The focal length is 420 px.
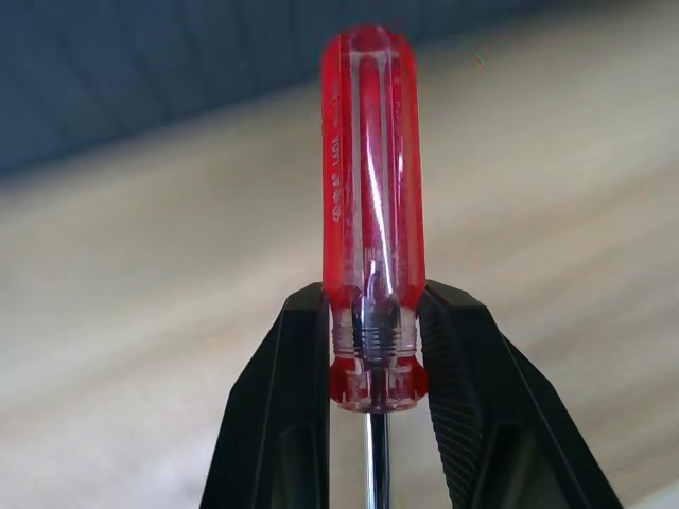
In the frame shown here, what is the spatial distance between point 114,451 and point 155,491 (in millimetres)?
24

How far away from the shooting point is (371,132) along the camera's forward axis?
0.10 m

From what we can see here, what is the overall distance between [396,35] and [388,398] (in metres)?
0.08

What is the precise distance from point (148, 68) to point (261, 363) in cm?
21.0

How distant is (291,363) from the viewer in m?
0.07

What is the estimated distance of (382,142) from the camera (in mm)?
94

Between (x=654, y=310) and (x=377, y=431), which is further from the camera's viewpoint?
(x=654, y=310)

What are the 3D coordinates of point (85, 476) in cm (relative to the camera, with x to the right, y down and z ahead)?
(-10.2, 8.9, 16.6)

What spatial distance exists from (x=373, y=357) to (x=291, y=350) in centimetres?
2.5

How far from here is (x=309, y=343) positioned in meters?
0.07

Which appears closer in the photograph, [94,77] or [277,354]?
[277,354]

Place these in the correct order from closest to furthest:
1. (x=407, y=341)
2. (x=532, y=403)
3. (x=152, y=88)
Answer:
(x=532, y=403) < (x=407, y=341) < (x=152, y=88)

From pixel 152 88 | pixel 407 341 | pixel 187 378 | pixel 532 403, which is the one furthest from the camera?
pixel 152 88

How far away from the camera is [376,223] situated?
91mm

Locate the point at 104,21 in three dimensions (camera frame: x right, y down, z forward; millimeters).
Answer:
(-108, -108, 189)

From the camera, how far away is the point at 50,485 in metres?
0.17

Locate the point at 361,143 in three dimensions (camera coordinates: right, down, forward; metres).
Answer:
(0.005, -0.025, 0.094)

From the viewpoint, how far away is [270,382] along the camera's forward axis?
2.58 inches

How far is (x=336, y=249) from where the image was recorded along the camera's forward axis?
93mm

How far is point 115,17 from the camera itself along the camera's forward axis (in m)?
0.19

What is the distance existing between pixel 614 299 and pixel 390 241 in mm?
151

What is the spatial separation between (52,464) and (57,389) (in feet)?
0.10

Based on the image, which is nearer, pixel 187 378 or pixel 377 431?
pixel 377 431
